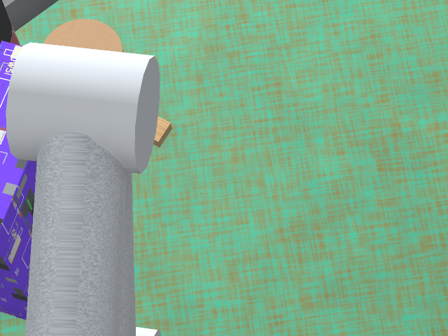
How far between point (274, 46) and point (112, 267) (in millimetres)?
555

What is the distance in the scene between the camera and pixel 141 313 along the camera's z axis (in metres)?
1.196

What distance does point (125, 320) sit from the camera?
0.927 m

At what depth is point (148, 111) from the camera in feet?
2.743

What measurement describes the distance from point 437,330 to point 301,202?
17.8cm

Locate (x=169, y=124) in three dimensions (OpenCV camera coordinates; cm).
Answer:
(-5.3, -4.3, 126.3)

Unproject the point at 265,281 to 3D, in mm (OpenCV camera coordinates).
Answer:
(39, 106, 1202)

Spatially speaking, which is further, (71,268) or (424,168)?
(424,168)

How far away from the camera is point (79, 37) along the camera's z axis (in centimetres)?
132.2

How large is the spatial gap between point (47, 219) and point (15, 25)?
0.569 metres

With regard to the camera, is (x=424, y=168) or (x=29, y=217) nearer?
(x=29, y=217)

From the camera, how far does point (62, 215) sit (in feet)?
2.605

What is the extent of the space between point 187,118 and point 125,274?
399mm

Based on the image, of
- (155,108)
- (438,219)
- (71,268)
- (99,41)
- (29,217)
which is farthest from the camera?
(99,41)

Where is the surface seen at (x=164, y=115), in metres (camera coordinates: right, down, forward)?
(-0.059, -0.053, 1.283)

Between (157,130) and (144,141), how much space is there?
0.428 metres

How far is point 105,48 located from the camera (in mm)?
1315

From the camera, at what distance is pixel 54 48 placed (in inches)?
32.54

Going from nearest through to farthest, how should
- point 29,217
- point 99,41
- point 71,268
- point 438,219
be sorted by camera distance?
point 71,268, point 29,217, point 438,219, point 99,41

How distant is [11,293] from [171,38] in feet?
1.105

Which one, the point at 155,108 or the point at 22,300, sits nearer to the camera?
the point at 155,108

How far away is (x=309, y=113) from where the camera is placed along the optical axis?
50.14 inches

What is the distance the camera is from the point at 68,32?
1.326 m
